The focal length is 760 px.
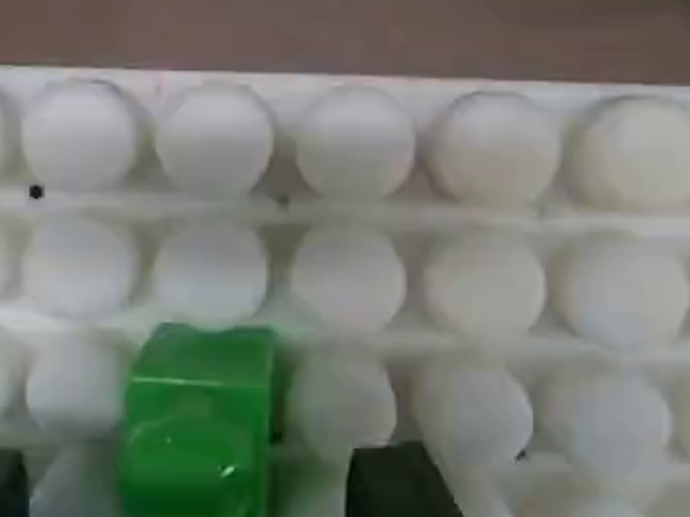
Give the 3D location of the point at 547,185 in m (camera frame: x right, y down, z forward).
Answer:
(0.044, -0.016, 0.174)

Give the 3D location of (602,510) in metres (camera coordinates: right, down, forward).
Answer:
(0.060, 0.060, 0.194)

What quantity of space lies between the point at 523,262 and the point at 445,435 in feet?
0.147

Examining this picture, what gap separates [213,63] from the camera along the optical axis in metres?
0.200

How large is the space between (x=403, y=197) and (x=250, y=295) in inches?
1.67

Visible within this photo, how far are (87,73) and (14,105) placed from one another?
2.1cm

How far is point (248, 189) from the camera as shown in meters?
0.172

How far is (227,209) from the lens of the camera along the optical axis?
180 millimetres

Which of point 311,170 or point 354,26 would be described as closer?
point 311,170

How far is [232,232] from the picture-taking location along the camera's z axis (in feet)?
0.571

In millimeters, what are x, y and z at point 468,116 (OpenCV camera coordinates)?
(26, -31, 170)

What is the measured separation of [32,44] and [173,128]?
0.063 m

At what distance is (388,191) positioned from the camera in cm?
17.4

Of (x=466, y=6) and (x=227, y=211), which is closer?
(x=227, y=211)

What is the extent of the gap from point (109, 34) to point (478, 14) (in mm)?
98

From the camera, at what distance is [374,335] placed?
188 millimetres

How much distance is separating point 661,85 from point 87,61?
15.2cm

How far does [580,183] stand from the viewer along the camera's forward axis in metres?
0.177

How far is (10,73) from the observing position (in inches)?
6.91

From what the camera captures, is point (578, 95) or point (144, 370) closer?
point (144, 370)

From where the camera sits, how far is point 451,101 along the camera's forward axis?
0.178 m
